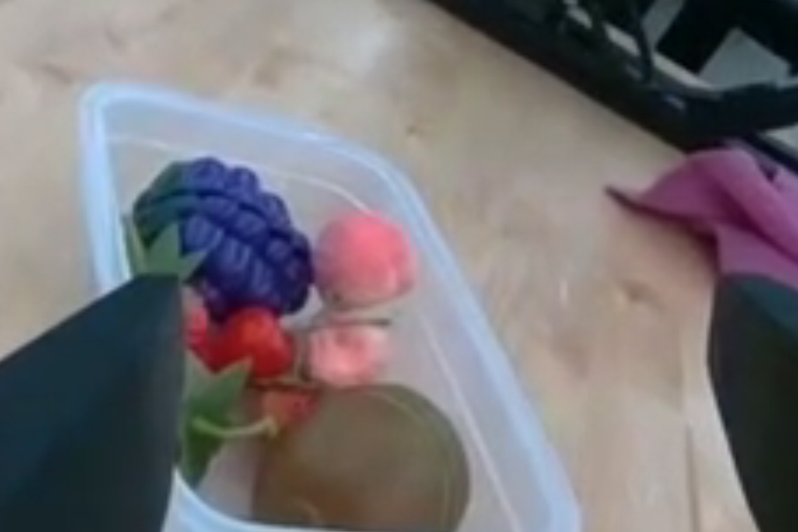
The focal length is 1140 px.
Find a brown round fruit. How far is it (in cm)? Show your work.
Position in the image: (365, 474)
Edges: (263, 450), (466, 465)
Size in pixels = sqrt((466 - 263)**2 + (465 - 450)**2) = 204 px
True size ~ 5.4 cm
Distance = focal length * true size / size in pixels = 1140 * 5.4 / 204 = 30.2 cm
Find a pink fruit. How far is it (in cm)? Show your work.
Position in the image: (365, 260)
Edges: (313, 262), (414, 262)
Size in pixels = 414 - 313 = 101 px
True size ~ 3.2 cm
Distance = focal length * true size / size in pixels = 1140 * 3.2 / 101 = 36.1 cm
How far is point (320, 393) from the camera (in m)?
0.298
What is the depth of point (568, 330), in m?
0.473
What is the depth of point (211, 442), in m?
0.301
